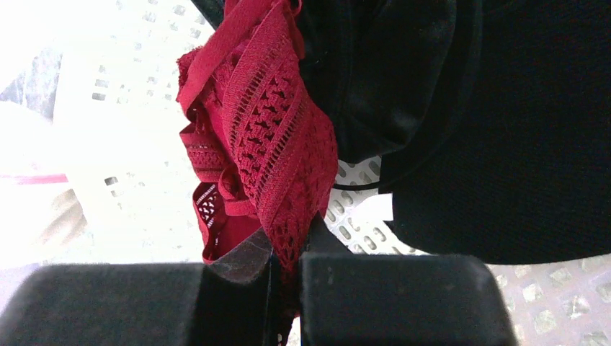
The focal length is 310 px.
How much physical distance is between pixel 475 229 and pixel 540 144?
42 millimetres

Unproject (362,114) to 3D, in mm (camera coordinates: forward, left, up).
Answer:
(154, -25, 28)

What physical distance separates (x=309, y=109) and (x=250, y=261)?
52 mm

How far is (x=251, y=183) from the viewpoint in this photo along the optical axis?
0.10 meters

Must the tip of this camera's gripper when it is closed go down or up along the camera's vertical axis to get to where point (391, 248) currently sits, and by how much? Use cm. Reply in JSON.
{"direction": "down", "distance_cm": 2.9}

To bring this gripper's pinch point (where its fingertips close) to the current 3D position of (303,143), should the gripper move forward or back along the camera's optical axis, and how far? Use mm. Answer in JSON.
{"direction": "back", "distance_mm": 47}

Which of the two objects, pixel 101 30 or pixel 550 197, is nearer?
pixel 550 197

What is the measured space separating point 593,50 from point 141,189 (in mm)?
245

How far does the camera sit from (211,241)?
147 mm

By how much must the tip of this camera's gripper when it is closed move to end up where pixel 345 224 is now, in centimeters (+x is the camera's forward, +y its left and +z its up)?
(6.2, -2.9, -1.7)

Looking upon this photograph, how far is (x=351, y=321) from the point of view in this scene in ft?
0.10

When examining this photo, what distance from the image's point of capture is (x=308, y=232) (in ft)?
0.34

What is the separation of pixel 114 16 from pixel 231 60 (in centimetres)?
9.7

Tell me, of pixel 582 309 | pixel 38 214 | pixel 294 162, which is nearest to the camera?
pixel 294 162

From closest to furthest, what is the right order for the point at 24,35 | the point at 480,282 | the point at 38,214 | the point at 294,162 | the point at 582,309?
the point at 480,282 → the point at 294,162 → the point at 582,309 → the point at 38,214 → the point at 24,35

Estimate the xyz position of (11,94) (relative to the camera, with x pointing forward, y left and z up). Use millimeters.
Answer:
(546, 528, 135)

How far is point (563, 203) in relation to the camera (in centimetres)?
10.5

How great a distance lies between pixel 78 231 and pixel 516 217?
19.01 inches

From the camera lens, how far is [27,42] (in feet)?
1.46

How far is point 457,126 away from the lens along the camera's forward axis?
0.436ft

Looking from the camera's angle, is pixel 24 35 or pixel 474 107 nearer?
pixel 474 107

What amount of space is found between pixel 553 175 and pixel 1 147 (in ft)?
1.48

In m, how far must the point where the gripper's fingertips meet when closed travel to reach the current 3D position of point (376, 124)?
0.06

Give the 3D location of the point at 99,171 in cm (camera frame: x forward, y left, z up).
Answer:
(20.6, 14.1, 0.0)

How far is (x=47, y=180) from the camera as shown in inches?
12.56

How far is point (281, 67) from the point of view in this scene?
0.321ft

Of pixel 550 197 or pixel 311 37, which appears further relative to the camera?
pixel 311 37
